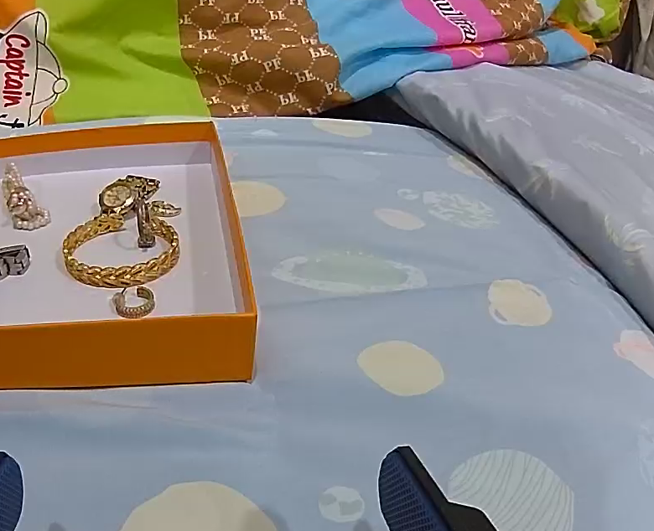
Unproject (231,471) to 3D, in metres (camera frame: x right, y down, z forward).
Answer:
(-0.029, 0.065, 0.154)

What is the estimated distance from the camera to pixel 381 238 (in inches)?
11.34

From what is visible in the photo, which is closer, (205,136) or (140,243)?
(140,243)

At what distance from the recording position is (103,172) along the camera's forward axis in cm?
32.2

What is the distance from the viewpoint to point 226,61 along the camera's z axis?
481 mm

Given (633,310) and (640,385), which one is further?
(633,310)

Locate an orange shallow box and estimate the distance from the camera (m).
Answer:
[14,361], 0.156 m

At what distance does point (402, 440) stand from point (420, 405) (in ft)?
0.06

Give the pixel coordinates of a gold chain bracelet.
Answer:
(119, 259)

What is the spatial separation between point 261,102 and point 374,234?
272mm

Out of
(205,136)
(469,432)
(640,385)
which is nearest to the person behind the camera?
(469,432)

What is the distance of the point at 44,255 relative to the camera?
0.24 m

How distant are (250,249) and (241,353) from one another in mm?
93

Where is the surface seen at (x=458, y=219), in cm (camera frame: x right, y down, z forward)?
(8.3, -2.9, 32.1)

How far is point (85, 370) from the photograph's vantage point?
16.6 centimetres

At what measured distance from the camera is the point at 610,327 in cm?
25.1

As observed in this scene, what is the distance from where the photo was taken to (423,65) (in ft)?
1.69

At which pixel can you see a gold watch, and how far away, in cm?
(123, 196), 27.3 cm

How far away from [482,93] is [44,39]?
1.420ft

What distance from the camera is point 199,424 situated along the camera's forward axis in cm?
16.7
